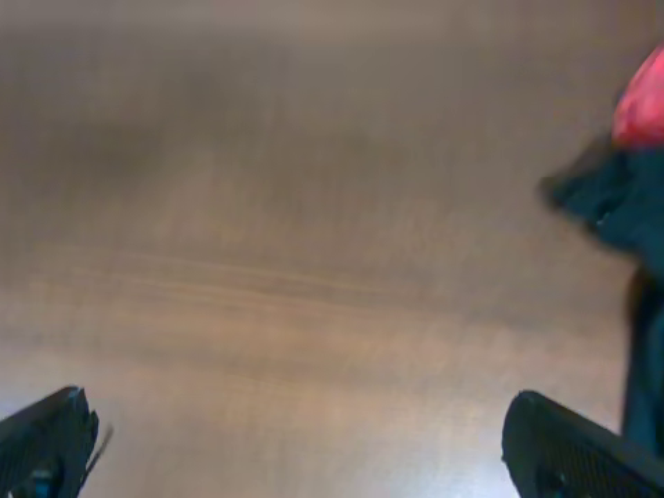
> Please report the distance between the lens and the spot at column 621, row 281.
Measured from the camera, the spot at column 621, row 281 is 15.6 inches away.
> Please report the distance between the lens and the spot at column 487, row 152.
Measured from the camera, the spot at column 487, row 152 is 16.8 inches away.
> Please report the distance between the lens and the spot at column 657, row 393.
Measured from the camera, the spot at column 657, row 393 is 14.4 inches away.
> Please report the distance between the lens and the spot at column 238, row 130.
Measured from the camera, the spot at column 238, row 130 is 16.9 inches away.
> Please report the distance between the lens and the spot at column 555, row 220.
Measured from the camera, the spot at column 555, row 220 is 16.1 inches away.
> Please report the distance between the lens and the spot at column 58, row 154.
Measured from the camera, the spot at column 58, row 154 is 16.5 inches away.
